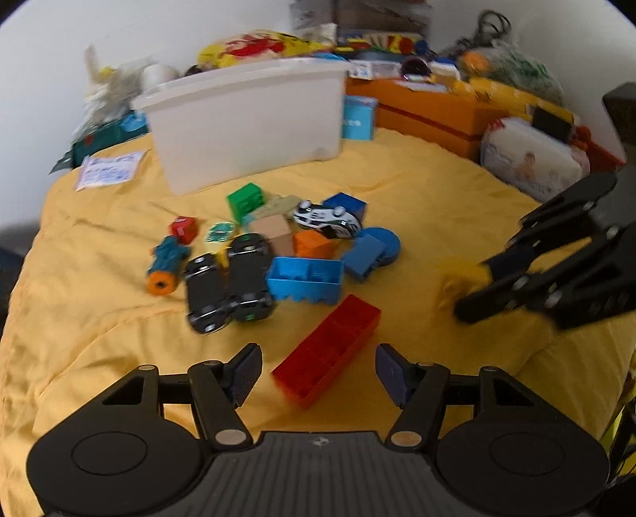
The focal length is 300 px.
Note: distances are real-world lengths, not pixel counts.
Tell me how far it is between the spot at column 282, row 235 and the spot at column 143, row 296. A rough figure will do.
12 cm

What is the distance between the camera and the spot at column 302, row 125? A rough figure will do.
34 cm

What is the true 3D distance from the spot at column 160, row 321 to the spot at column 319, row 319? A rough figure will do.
12 cm

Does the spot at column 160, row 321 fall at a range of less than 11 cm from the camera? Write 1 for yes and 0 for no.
0

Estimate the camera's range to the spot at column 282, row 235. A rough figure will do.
23 cm

